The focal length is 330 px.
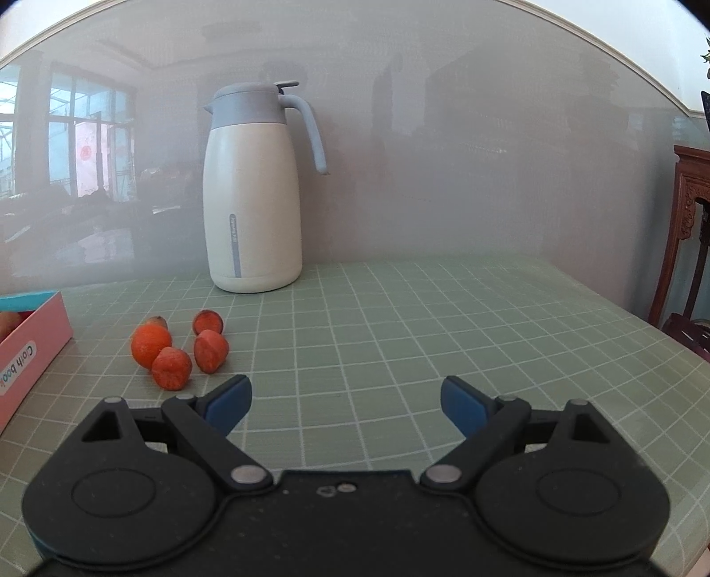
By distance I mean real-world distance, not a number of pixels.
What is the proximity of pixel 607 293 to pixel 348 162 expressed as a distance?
2.393ft

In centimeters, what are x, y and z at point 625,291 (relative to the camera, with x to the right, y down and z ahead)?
(78.0, -3.0, 68.1)

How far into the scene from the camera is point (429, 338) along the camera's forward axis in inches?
12.09

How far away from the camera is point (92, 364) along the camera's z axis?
25.1cm

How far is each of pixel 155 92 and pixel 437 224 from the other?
1.740ft

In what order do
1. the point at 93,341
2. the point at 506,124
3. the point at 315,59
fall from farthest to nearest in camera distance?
the point at 506,124, the point at 315,59, the point at 93,341

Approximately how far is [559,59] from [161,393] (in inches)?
33.42

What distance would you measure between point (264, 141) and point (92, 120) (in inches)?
14.57

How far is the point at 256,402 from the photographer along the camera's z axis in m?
0.225

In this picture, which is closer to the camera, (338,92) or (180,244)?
(338,92)

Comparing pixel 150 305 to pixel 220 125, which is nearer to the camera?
pixel 220 125

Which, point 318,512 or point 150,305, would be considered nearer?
point 318,512

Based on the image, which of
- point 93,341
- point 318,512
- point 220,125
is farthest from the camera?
point 220,125

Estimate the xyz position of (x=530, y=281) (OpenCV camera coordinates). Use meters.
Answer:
(0.278, -0.031, 0.448)

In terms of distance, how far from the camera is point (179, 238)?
1.606 ft

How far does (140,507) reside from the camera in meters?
0.041

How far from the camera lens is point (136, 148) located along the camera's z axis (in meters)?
0.421

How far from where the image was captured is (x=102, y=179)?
42.6cm

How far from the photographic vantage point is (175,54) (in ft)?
1.209

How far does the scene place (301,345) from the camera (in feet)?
0.973

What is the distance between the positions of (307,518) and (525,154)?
65.7 centimetres

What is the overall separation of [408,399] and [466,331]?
0.405 ft

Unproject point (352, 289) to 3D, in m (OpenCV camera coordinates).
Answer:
(0.007, -0.017, 0.418)
